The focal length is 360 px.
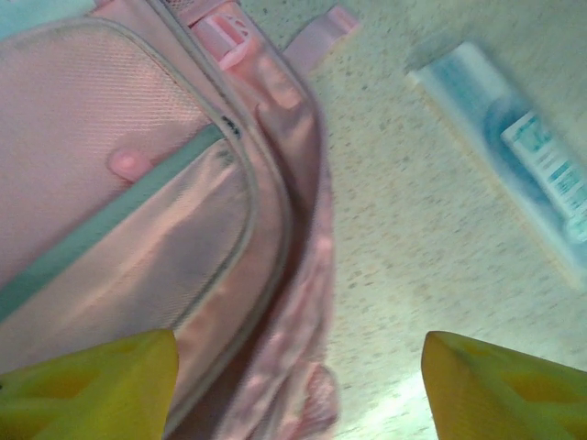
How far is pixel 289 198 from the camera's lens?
194 millimetres

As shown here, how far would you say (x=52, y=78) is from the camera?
0.161 meters

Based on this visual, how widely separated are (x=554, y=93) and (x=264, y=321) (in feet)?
1.145

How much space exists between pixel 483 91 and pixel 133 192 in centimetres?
30.5

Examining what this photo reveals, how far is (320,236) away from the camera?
0.592 ft

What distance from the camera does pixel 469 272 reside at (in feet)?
0.873

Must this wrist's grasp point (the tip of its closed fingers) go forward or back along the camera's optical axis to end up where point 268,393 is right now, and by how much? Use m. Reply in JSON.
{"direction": "forward", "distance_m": 0.062}

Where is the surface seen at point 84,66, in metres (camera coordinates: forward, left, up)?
(0.165, 0.098, 0.072)

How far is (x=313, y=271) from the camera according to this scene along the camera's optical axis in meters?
0.177

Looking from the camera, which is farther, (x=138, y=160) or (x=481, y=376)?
(x=138, y=160)

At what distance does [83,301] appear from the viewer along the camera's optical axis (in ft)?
0.459

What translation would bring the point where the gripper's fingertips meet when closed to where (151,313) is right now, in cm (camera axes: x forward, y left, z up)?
(4.9, 5.8, -0.4)

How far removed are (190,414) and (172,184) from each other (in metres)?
0.100

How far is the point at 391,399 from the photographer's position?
0.232 metres

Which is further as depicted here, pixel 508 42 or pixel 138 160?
pixel 508 42

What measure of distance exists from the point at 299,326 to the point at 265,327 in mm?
16

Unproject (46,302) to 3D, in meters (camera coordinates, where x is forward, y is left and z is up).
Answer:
(0.136, 0.095, -0.032)

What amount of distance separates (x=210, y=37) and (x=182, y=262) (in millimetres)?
154

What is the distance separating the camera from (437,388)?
84 millimetres

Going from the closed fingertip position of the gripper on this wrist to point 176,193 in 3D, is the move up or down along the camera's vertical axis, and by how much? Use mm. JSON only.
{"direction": "up", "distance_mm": 45}

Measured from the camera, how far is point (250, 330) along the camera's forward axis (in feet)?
0.542

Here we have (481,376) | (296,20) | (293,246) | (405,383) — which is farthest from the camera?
(296,20)

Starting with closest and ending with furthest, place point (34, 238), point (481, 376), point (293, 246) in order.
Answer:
point (481, 376)
point (34, 238)
point (293, 246)

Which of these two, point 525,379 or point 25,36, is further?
point 25,36

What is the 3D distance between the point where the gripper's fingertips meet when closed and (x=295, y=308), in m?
0.077

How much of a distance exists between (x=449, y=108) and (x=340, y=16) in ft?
0.400

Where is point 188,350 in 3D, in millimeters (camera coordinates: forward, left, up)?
(160, 47, -59)
